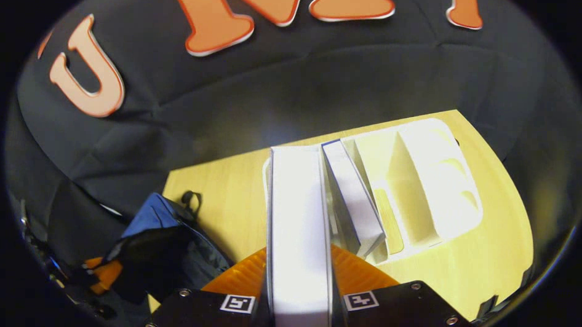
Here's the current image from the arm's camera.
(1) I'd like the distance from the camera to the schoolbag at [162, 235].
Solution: About 31.6 cm.
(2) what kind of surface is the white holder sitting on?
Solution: light wood-look tabletop
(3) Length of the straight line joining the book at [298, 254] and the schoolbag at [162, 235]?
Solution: 35.8 cm or so.
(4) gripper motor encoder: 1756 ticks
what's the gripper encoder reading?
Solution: 1756 ticks
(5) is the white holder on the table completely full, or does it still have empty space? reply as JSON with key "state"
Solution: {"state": "has empty space"}
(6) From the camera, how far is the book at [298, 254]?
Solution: The depth is 10.6 cm.
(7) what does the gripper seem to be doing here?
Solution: putting a book-like item in or out of a holder
